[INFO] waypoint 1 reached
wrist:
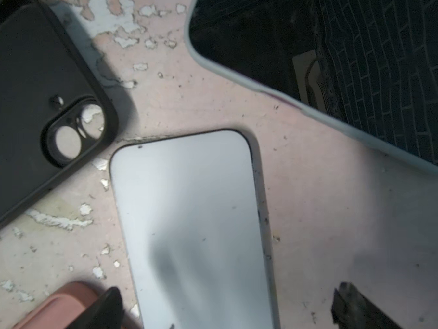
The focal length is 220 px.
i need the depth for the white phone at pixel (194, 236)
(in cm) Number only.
11.2
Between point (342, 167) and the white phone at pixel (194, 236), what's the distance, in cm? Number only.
8.3
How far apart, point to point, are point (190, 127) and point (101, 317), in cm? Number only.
8.4
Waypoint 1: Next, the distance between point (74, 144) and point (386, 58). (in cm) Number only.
15.2
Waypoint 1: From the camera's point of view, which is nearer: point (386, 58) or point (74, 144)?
point (386, 58)
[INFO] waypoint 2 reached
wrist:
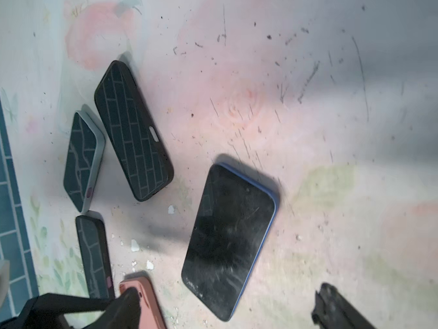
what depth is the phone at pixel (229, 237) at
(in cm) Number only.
20.6
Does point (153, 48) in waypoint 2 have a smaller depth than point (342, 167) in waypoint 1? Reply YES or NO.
NO
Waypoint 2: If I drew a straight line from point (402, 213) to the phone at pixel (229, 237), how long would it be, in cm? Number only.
13.3
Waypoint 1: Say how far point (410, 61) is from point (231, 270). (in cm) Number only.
12.2
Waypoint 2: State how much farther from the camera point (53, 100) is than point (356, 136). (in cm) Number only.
25.2
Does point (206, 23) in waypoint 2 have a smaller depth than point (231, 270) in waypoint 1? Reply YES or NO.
NO
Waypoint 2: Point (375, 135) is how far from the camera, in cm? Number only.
14.0
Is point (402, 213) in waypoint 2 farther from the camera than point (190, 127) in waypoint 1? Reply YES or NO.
YES
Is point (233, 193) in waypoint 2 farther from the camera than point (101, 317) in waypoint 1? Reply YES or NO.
YES
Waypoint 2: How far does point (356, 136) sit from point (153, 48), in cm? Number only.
21.4
